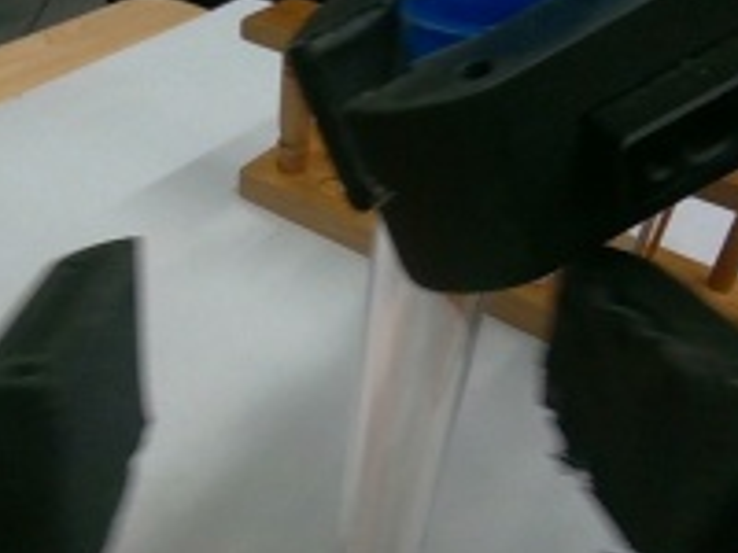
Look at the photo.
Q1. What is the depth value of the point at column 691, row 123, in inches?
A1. 3.0 inches.

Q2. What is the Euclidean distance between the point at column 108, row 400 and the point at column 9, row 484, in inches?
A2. 0.6 inches.

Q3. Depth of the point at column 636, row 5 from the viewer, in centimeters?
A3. 7.3 centimeters.

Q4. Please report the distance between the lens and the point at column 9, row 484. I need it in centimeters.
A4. 7.3 centimeters.

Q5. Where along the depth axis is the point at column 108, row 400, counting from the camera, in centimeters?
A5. 8.5 centimeters.

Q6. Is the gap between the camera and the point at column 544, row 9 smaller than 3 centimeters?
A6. No.

